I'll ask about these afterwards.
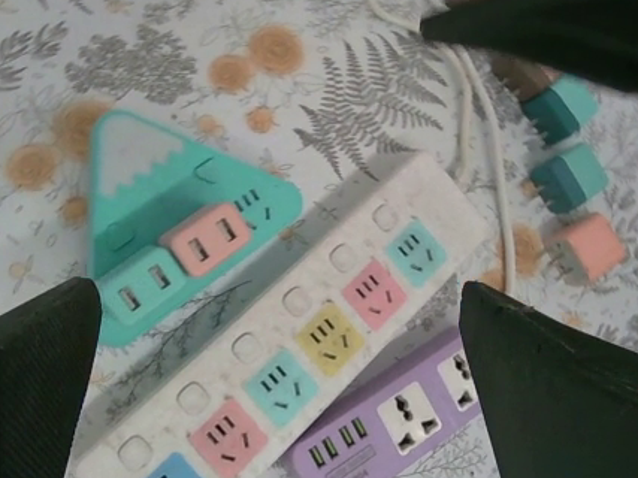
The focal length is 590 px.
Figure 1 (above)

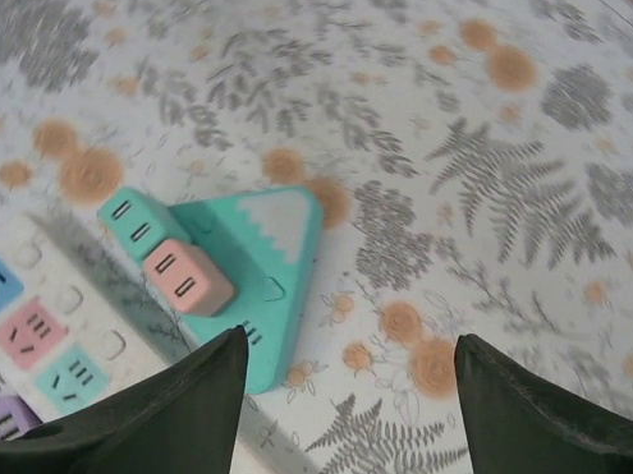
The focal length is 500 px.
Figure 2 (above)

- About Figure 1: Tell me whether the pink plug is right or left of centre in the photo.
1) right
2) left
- 2
